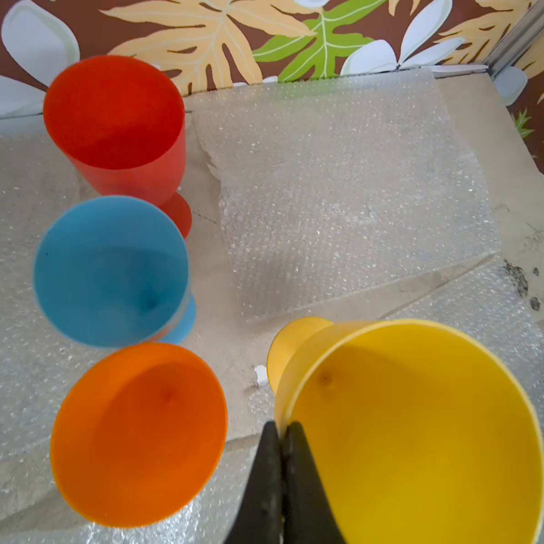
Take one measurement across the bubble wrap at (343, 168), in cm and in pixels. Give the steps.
Physical span ≈ 30.1 cm
Edges: (322, 80), (373, 287)
Span in the image = √((373 − 322)² + (287 − 80)²) = 213 px
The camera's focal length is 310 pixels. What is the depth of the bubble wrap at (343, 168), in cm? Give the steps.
Distance from the camera = focal length × physical span ÷ span in the image = 310 × 30.1 ÷ 213 = 43.8 cm
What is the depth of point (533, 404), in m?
0.401
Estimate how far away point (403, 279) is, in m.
0.405
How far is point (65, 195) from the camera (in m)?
0.335
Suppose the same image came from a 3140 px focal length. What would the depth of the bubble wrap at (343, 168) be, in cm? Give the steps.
Distance from the camera = focal length × physical span ÷ span in the image = 3140 × 30.1 ÷ 213 = 443.7 cm
